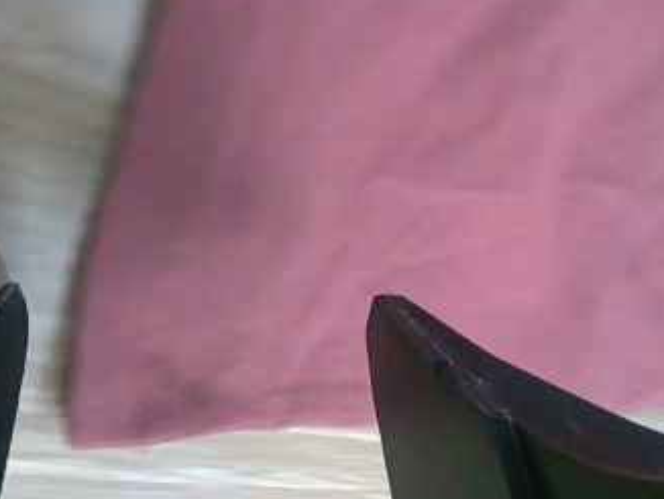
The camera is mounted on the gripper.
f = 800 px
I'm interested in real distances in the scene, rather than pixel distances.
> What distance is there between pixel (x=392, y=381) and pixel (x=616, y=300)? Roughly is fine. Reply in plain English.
distance from pixel (x=392, y=381) to pixel (x=616, y=300) is roughly 16cm
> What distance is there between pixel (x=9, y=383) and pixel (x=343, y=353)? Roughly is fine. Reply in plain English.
distance from pixel (x=9, y=383) to pixel (x=343, y=353) is roughly 10cm
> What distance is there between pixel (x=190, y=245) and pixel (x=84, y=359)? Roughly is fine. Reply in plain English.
distance from pixel (x=190, y=245) to pixel (x=84, y=359) is roughly 3cm
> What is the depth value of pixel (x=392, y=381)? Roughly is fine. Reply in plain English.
Seen from the camera, pixel (x=392, y=381) lies at a depth of 14cm.
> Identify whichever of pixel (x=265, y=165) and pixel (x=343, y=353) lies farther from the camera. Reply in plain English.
Between pixel (x=265, y=165) and pixel (x=343, y=353), the more distant from the lens is pixel (x=343, y=353).
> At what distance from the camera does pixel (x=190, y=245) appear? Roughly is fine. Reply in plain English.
The estimated depth of pixel (x=190, y=245) from the camera is 17cm.
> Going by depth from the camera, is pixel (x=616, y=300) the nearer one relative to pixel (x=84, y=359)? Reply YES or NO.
NO
